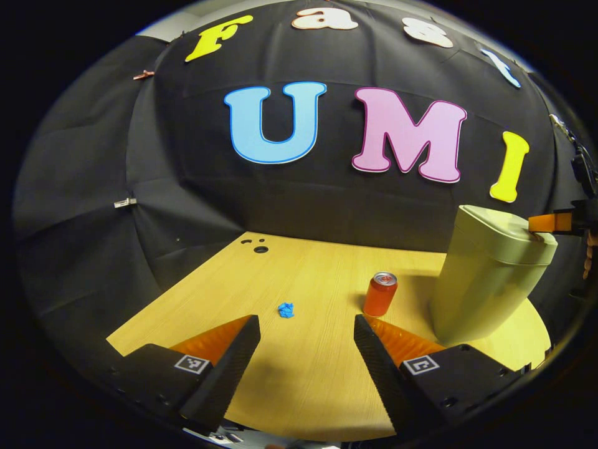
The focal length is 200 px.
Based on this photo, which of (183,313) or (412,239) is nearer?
(183,313)

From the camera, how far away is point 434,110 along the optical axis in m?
0.39

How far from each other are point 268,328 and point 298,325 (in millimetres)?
64

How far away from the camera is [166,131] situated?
23.78 inches

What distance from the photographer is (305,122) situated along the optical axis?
1.719 feet

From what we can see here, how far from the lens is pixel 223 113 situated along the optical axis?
551mm

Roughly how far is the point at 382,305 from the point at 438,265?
14.64 inches

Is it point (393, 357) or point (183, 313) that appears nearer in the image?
point (393, 357)

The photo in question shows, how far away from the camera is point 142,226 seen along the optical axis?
0.62m

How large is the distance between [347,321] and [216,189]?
0.66m

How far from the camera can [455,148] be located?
0.42m

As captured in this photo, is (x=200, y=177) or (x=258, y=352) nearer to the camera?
(x=258, y=352)

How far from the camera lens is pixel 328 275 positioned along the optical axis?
55.3cm

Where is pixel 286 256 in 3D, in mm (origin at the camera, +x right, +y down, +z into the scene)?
(-43, 121, 656)

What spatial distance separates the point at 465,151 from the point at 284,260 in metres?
0.71

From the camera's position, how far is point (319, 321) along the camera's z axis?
0.38m

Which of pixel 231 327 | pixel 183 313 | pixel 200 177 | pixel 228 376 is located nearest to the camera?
pixel 228 376

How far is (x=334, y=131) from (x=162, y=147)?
26.19 inches

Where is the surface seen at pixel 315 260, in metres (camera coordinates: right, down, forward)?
(0.053, 0.132, 0.635)

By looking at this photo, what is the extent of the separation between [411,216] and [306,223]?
0.37 meters

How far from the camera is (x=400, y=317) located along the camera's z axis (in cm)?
37.2

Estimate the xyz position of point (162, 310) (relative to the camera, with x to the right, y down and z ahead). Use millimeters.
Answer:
(-340, 236, 364)

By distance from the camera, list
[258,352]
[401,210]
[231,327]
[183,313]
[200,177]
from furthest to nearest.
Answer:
[200,177]
[401,210]
[183,313]
[258,352]
[231,327]
